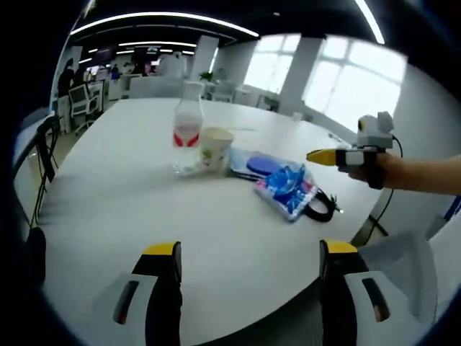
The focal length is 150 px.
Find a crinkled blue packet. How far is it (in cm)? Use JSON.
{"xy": [289, 189], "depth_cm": 29.9}
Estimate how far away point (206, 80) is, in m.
3.032
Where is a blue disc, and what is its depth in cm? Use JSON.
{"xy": [261, 165], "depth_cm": 38.7}
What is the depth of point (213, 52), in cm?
415.7
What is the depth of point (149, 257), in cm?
7.4
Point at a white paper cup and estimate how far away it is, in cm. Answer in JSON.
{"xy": [217, 140], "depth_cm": 28.2}
